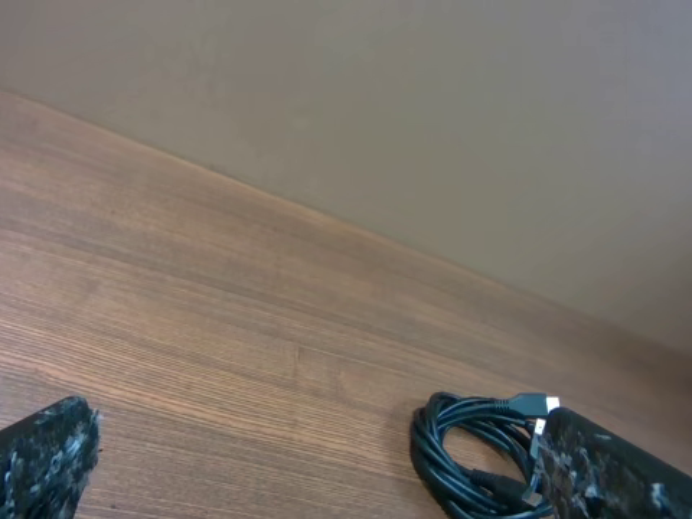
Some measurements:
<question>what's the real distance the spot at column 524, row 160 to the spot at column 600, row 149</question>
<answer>I'd say 0.101 m.</answer>
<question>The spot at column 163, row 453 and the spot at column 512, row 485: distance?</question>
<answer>My estimate is 0.218 m.</answer>
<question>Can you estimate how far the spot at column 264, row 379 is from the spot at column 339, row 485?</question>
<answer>Close to 0.090 m.</answer>
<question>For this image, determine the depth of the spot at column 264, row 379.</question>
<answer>Somewhere near 0.340 m.</answer>
